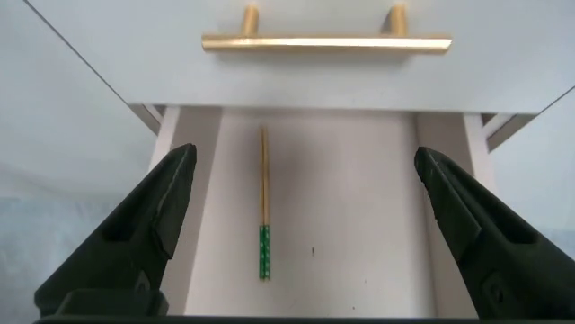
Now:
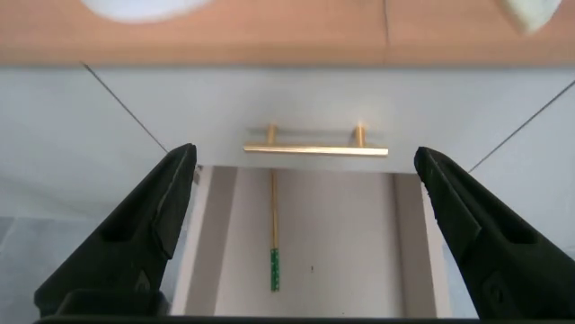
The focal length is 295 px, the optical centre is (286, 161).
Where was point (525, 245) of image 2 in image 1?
on the gripper
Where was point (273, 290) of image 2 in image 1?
[262, 278]
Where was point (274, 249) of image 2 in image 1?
[264, 226]
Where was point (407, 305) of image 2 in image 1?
[440, 300]
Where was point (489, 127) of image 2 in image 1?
out of view
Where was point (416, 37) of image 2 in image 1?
out of view
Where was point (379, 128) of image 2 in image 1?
[428, 10]
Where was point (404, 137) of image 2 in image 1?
[464, 34]
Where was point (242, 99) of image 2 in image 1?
out of view
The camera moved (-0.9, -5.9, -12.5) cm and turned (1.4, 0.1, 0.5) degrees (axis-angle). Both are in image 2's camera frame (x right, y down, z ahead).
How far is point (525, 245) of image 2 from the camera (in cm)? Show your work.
In image 1: it moves with the camera, so can't triangulate
Depth by eye ≈ 7.4 cm
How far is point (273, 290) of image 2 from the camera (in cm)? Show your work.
In image 1: (262, 278)
Lens distortion: small
With the camera's turn undone = (262, 278) rotated by (-1.4, -0.1, -0.5) degrees = (262, 287)
Shift in x = 262 - 273 = -11 px
Pixels from centre = 262 - 286 = -24 px
Depth = (focal length * move right - pixels from centre * move ahead) / shift = (295 * (-0.9) - (-24) * (-12.5)) / (-11) = (-265.5 - 300) / (-11) = -565.5 / (-11) = 51.4 cm
